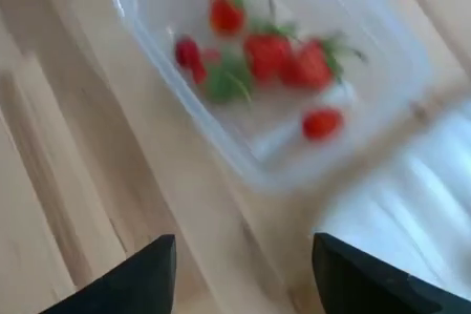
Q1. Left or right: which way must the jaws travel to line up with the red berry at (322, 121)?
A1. right

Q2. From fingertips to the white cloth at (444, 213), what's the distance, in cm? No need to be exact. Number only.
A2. 14

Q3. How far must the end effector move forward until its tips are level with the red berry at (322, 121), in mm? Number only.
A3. 137

